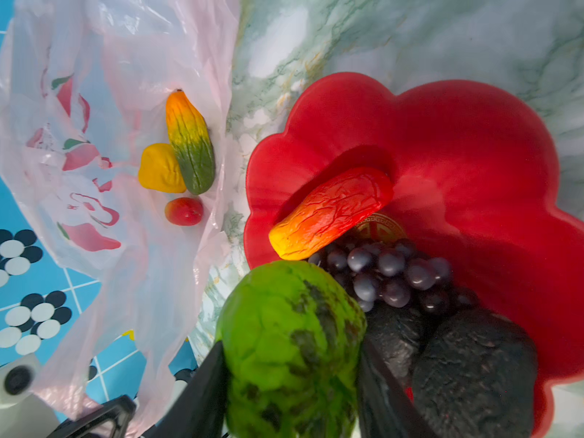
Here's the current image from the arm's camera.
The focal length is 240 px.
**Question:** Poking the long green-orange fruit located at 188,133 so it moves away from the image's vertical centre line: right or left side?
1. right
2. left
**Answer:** 1. right

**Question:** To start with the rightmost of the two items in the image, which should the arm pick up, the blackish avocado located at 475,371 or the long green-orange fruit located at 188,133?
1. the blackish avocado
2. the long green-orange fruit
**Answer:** 1. the blackish avocado

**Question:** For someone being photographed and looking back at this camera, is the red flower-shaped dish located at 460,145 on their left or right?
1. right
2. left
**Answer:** 2. left

